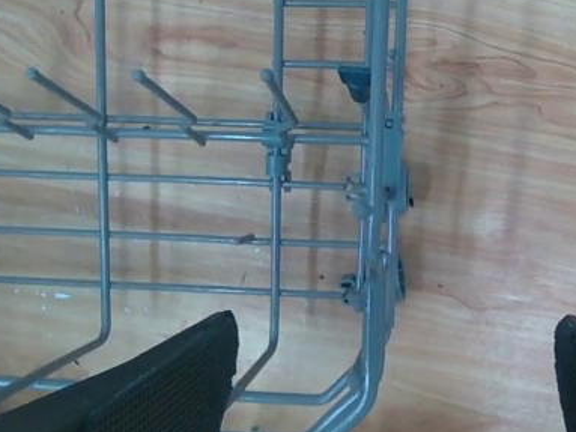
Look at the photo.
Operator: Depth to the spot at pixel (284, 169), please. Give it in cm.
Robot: ~34.6 centimeters.
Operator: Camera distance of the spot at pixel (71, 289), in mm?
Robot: ~395 millimeters.
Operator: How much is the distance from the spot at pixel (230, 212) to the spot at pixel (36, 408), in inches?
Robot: ~10.6 inches.
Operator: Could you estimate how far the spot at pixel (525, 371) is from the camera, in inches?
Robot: ~13.3 inches.
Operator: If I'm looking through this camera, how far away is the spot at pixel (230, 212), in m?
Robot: ~0.367 meters.
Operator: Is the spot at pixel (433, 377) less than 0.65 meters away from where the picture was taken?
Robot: Yep.
